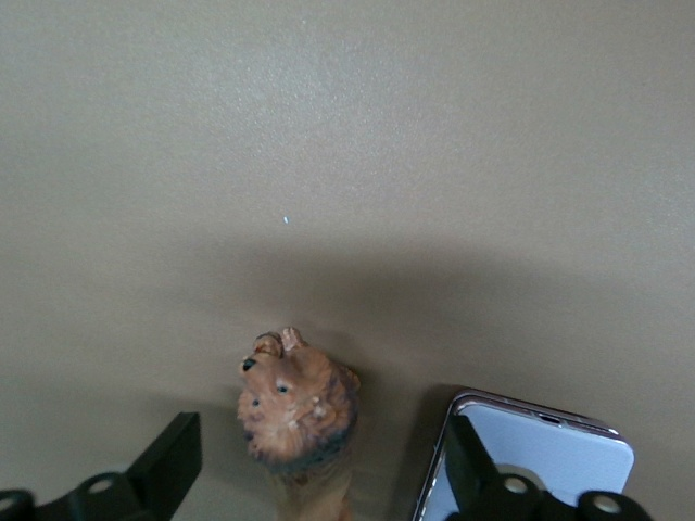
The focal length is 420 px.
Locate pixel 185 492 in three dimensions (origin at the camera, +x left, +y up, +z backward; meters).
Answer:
(0.054, -0.074, -0.136)

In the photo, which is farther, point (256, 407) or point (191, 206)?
point (191, 206)

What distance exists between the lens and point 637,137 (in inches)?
6.28

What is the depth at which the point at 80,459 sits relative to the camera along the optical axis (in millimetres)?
190

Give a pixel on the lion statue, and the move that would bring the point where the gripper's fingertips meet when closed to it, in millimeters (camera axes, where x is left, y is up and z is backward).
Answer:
(295,407), offset (3, 27, 60)

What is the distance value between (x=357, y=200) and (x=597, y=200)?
0.309 feet

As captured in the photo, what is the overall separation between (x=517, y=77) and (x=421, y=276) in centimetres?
8.3

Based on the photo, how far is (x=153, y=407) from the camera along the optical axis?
7.28 inches

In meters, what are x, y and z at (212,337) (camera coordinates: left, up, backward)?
(0.059, -0.031, -0.178)

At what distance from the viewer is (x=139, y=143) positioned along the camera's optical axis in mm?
165

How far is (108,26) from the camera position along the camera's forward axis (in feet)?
0.518

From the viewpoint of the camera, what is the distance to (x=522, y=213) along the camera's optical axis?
166mm

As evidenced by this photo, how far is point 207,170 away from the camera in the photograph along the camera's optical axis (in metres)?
0.166

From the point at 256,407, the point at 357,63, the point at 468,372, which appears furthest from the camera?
the point at 468,372

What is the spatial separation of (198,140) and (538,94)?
0.132 metres

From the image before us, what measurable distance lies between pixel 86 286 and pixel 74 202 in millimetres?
35

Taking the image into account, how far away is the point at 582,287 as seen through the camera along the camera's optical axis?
17.0 cm
